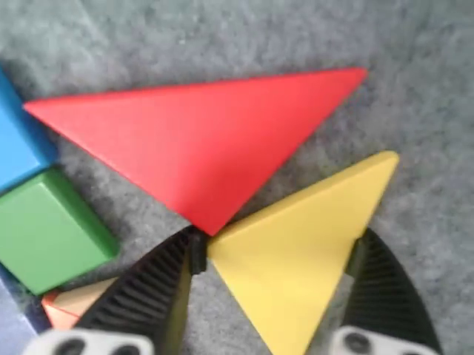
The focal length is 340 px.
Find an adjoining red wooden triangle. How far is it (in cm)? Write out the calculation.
Pixel: (200, 146)
Edges: (194, 84), (209, 234)
Size in pixels = sqrt((209 - 194)^2 + (234 - 84)^2) = 151 px
Actual size ≈ 4.8 cm
Depth = focal length * actual size / size in pixels = 340 * 4.8 / 151 = 10.8 cm
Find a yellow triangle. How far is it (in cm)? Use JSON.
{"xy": [280, 259], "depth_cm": 11.8}
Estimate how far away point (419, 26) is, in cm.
9.4
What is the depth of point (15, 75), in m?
0.100
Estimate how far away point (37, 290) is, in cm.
11.7
